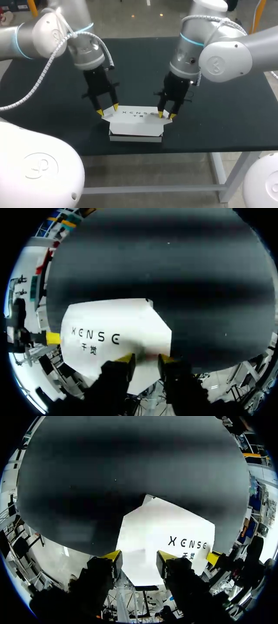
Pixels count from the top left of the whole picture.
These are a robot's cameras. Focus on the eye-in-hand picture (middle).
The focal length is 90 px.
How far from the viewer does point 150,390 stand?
2.740 feet

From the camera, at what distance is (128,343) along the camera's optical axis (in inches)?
4.58

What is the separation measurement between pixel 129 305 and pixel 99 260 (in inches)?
6.54

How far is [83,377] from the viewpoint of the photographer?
6.029ft

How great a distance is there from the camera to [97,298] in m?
0.189

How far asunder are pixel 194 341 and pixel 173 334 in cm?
4.4

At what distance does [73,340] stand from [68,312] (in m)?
0.069

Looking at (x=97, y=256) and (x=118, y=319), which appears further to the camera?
(x=97, y=256)

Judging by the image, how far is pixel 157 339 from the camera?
113mm

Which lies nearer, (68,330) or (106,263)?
(68,330)

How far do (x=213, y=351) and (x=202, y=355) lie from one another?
0.088ft

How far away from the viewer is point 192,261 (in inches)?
4.92

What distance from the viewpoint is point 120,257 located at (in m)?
0.157

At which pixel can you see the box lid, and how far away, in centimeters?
(113,325), 12.5 centimeters

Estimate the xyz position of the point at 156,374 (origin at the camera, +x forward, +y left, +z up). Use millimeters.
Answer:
(105, -15, -74)

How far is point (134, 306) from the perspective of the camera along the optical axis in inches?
4.88

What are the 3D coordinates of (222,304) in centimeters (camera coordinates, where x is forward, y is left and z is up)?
(12.4, -14.6, 2.7)

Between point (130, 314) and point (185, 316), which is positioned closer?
point (130, 314)
